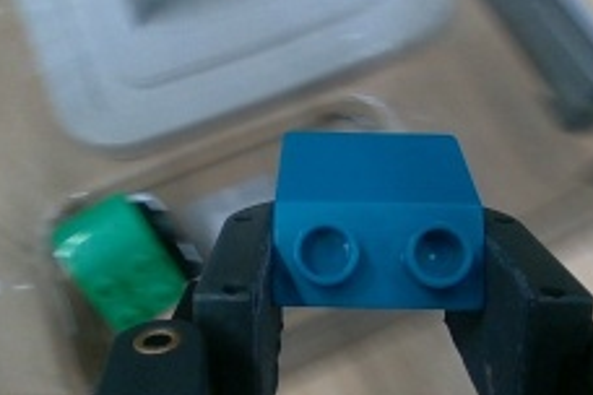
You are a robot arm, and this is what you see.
Query: Quick check: width of the blue block at (378, 211)? Measure in mm.
Result: 34 mm
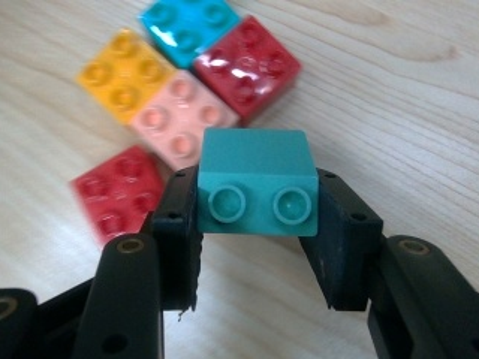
Query: Quick check: width of the yellow brick at (127, 71)? Measure in mm.
Result: 31 mm
